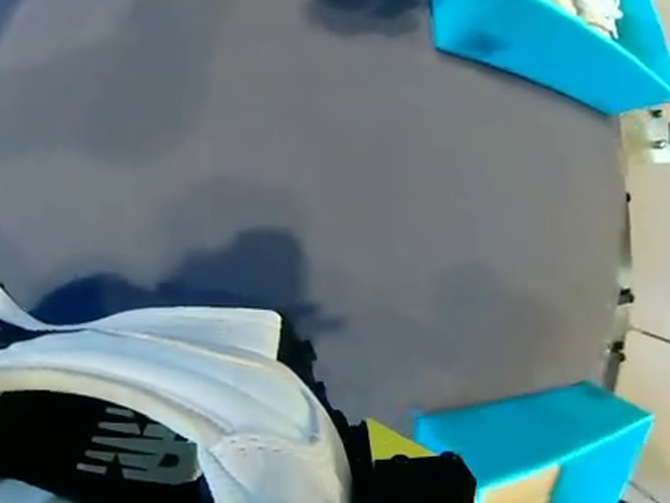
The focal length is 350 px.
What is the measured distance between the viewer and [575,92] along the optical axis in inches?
13.53

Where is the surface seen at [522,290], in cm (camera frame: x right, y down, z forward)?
(21.8, 4.1, 36.6)

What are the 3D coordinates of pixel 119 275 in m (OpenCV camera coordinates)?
(-0.205, 0.017, 0.288)

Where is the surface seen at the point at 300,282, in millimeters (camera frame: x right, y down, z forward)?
(-31, 28, 320)

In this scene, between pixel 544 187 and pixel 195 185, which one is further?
pixel 544 187

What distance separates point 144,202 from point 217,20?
19.8 cm

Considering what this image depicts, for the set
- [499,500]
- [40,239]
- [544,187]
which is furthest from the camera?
[499,500]

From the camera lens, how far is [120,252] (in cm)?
28.8

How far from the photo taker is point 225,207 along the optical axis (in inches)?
11.96

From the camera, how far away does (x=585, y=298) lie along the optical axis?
0.39 metres

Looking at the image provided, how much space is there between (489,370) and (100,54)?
1.847ft

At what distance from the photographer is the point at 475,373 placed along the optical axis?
0.36 m

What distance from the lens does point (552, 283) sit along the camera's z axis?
1.230 feet

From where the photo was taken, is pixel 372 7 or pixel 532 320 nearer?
pixel 372 7

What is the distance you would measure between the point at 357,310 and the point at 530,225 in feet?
0.74

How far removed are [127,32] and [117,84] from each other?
6.5 cm

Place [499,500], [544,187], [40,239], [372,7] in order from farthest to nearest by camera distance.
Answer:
[499,500], [544,187], [372,7], [40,239]

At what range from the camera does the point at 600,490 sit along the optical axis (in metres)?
0.31

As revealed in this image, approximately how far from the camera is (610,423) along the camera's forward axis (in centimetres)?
27.2

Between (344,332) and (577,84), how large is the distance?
16.10 inches

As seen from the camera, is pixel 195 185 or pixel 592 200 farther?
pixel 592 200

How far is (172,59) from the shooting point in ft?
0.93

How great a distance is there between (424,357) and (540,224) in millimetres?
210
